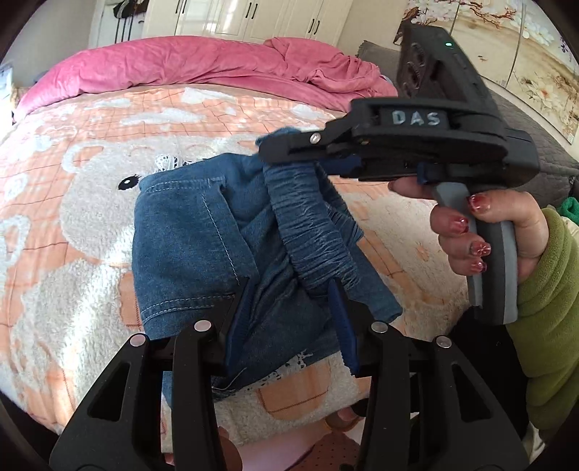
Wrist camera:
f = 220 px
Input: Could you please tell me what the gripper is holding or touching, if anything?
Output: The gripper appears to be touching or holding the gathered band of a dark blue garment.
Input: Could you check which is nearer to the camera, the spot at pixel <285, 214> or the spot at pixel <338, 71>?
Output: The spot at pixel <285, 214>
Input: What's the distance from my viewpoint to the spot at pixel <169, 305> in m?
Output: Approx. 0.100 meters
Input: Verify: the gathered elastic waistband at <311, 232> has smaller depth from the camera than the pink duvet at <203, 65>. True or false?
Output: True
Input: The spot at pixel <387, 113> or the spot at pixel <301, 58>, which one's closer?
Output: The spot at pixel <387, 113>
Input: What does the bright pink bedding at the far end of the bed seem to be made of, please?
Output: It seems to be made of soft fabric.
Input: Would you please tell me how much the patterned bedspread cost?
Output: I'm sorry, but the price of the bedspread can't be told from this photo.
